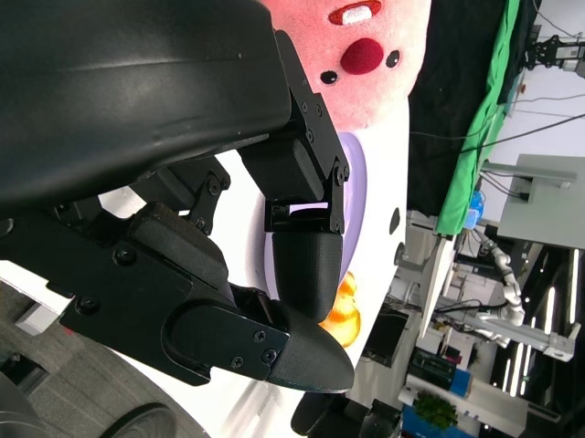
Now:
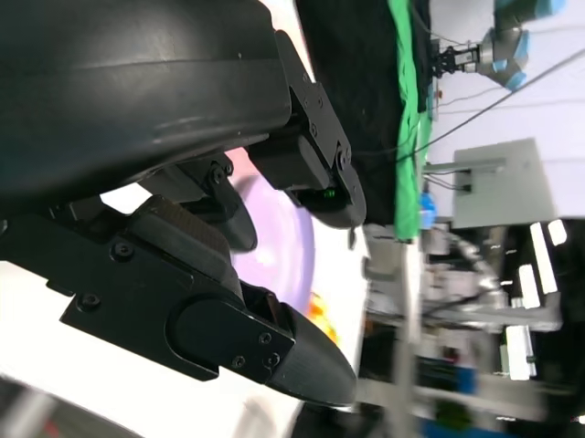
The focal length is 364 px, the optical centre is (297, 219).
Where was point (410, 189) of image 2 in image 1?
[467, 184]
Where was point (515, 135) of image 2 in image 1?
out of view
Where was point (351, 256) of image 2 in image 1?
[389, 241]
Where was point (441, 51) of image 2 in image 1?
[540, 40]
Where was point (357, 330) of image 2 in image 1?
[376, 315]
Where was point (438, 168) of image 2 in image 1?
[497, 168]
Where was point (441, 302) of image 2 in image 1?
[456, 302]
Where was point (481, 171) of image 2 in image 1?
[544, 182]
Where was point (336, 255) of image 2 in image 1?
[376, 237]
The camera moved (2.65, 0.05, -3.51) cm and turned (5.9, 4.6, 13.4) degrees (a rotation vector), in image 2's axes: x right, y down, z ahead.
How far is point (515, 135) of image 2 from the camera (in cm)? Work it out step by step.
Same point in image 1: out of view, so can't triangulate
Estimated depth ≈ 200.4 cm
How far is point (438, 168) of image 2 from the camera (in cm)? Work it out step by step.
Same point in image 1: (497, 168)
Lens distortion: small
Corrected for the turn = (497, 168) rotated by (-5.9, -4.6, -13.4) degrees = (446, 168)
Shift in x = 446 − 438 = 8 px, too small to triangulate
Estimated depth ≈ 155.9 cm
